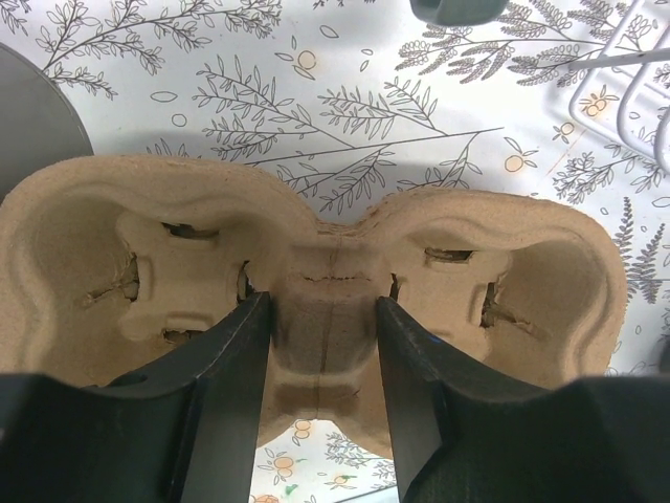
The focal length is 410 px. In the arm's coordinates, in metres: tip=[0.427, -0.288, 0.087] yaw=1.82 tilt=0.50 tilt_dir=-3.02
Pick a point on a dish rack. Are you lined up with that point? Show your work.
Dish rack: at (656, 149)
Going straight down, the gripper lands at: (323, 304)
Error right in the picture ≈ 0.094 m
Error up in the picture ≈ 0.058 m
Picture right, in the arm's axes = (cos(yaw), sin(yaw)) = (cos(1.82), sin(1.82)) = (-0.247, 0.969)
Picture up, in the arm's axes = (-sin(yaw), cos(yaw)) = (-0.969, -0.247)
Move = error right · picture right + error up · picture up = 0.094 · (-0.247, 0.969) + 0.058 · (-0.969, -0.247) = (-0.079, 0.077) m
Target = tip + move = (0.427, -0.288) + (-0.079, 0.077) = (0.348, -0.211) m
Distance to move = √((-0.079)² + 0.077²) = 0.110 m
Lined up (within 0.02 m)? 0.110 ≥ 0.02, so no
